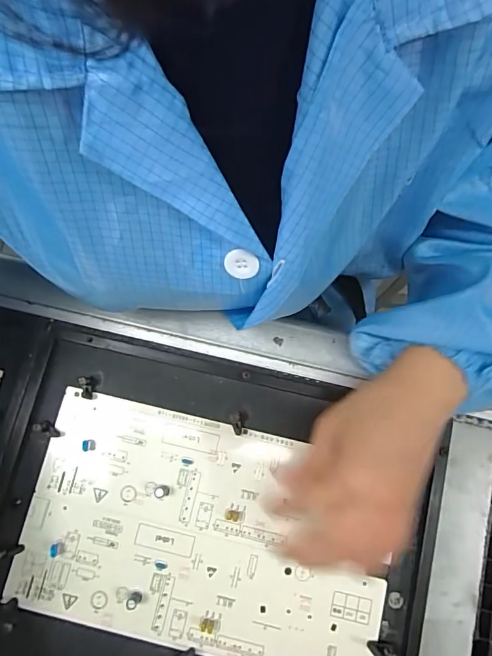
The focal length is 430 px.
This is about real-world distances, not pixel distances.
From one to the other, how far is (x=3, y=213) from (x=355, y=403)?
246 mm

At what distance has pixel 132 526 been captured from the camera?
1.130 feet

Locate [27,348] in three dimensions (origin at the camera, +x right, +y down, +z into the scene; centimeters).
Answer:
(-18.6, 1.8, 37.0)

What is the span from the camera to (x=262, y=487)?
35.1 cm

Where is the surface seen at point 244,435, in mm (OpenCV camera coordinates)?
(-1, 91, 360)

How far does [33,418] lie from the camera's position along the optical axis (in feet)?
1.178

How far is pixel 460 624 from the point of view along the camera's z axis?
1.378 ft

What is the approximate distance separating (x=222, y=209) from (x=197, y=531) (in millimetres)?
258

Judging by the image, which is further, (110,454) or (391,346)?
(110,454)

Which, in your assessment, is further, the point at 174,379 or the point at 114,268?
the point at 174,379

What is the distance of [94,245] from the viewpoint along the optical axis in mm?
244

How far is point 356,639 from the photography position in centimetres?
32.4

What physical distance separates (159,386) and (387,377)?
189mm

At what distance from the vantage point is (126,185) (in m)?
0.225

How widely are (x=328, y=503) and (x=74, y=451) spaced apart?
214 mm

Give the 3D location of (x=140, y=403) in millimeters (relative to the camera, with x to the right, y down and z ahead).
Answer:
(-90, 66, 371)

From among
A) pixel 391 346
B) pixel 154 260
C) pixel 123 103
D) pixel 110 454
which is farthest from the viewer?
pixel 110 454

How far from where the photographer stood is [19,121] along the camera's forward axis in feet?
0.636

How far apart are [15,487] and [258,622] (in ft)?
0.727

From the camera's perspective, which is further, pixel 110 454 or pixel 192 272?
pixel 110 454

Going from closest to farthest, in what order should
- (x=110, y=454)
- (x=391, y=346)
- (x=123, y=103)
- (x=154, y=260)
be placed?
1. (x=123, y=103)
2. (x=154, y=260)
3. (x=391, y=346)
4. (x=110, y=454)

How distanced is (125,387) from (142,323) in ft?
0.187

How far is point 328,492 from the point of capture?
0.274 meters
